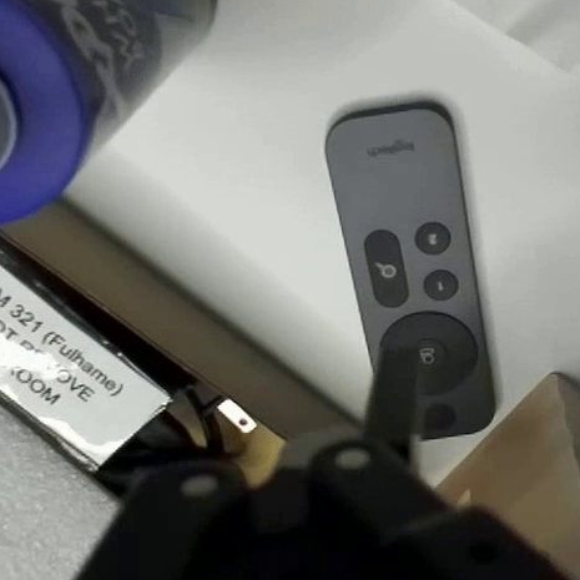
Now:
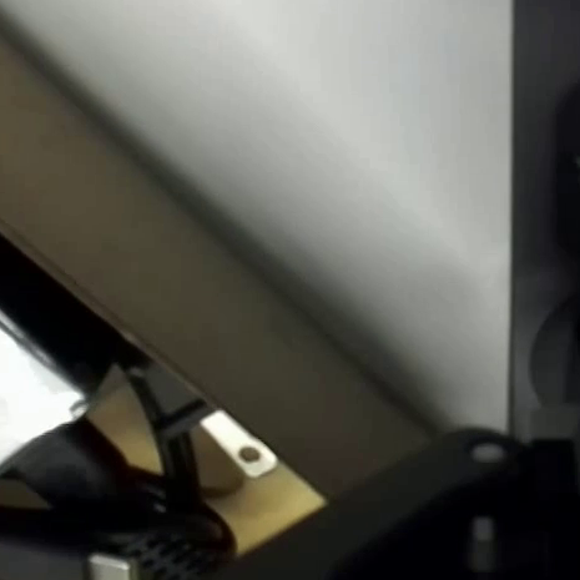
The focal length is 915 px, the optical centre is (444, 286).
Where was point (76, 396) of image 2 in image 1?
[166, 400]
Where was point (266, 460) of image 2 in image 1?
[251, 424]
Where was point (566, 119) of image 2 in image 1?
[367, 257]
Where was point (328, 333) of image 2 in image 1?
[279, 365]
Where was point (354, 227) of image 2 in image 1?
[283, 314]
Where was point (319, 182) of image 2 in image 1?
[264, 295]
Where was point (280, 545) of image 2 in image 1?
on the gripper
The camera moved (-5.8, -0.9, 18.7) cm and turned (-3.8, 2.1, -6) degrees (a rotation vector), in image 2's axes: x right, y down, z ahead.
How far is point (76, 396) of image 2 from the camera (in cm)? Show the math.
Same point in image 1: (166, 400)
Lens distortion: small
Without the rotation = (166, 400) rotated by (3.8, -2.1, 6) degrees = (123, 308)
Shift in y = 308 - 396 = -88 px
Pixels from centre = 308 - 286 = 22 px
Depth = (focal length * move down - pixels from centre * move ahead) / shift = (915 * (-0.9) - 22 * 18.7) / (-88) = (-823.5 - 411.4) / (-88) = -1234.9 / (-88) = 14.0 cm
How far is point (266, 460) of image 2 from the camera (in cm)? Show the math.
Same point in image 1: (251, 424)
Lens distortion: small
Without the rotation = (251, 424) rotated by (3.8, -2.1, 6) degrees = (207, 341)
Shift in y = 341 - 460 = -119 px
Pixels from centre = 341 - 286 = 55 px
Depth = (focal length * move down - pixels from centre * move ahead) / shift = (915 * (-0.9) - 55 * 18.7) / (-119) = (-823.5 - 1028.5) / (-119) = -1852 / (-119) = 15.6 cm
